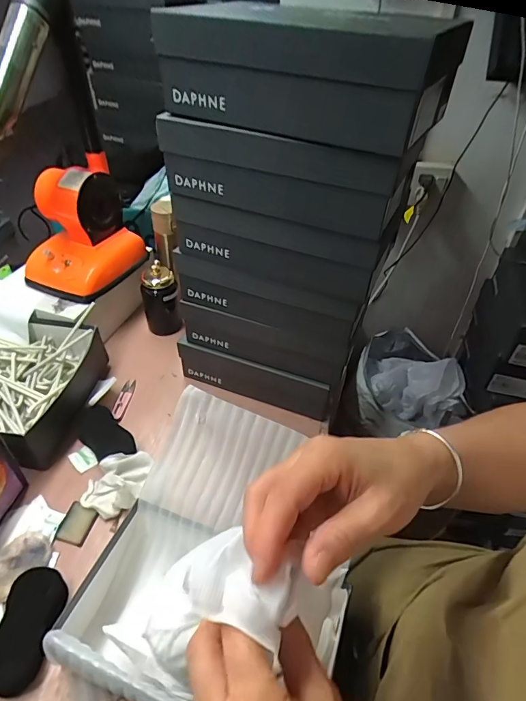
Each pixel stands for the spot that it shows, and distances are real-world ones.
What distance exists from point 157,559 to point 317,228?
473 mm

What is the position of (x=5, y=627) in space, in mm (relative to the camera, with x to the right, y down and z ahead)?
(-310, 334, 503)

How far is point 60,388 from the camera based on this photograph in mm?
749

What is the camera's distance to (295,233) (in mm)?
530

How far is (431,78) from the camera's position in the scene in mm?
389

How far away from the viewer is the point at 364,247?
0.499 m

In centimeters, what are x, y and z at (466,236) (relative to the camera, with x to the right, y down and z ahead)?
(51.0, -28.4, 105.4)

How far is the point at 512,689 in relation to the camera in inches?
8.72

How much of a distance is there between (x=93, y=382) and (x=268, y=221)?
1.477 ft

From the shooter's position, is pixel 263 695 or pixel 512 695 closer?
pixel 263 695

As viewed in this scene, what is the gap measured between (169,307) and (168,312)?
0.013 meters

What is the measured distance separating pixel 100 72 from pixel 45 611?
1.267 meters

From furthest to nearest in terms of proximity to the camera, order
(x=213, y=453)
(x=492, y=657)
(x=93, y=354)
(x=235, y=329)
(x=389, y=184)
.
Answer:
(x=93, y=354), (x=235, y=329), (x=213, y=453), (x=389, y=184), (x=492, y=657)

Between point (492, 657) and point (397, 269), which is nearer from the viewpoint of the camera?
point (492, 657)

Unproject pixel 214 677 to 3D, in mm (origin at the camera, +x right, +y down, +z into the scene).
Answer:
(-24, 160, 203)

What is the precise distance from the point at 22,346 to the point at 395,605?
2.507 ft

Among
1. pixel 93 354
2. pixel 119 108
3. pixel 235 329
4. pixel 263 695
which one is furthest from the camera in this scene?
pixel 119 108

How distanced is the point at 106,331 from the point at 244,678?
92.9 centimetres

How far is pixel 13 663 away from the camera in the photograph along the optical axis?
0.488 metres

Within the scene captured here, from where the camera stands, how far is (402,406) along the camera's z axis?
3.029 feet

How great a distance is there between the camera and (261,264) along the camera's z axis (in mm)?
593

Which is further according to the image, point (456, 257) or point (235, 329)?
point (456, 257)

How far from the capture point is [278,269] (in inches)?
23.02
